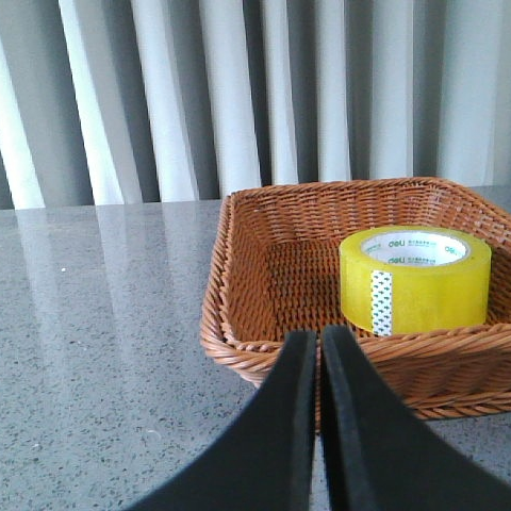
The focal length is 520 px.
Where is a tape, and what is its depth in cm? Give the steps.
Location: (413, 279)
Endpoints: (341, 280), (489, 280)
Apparent size = 489 − 341 = 148 px
True size ≈ 10.3 cm
Distance = focal length × true size / apparent size = 520 × 10.3 / 148 = 36.2 cm
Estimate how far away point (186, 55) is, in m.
0.714
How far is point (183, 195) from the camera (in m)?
0.760
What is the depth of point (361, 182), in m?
0.559
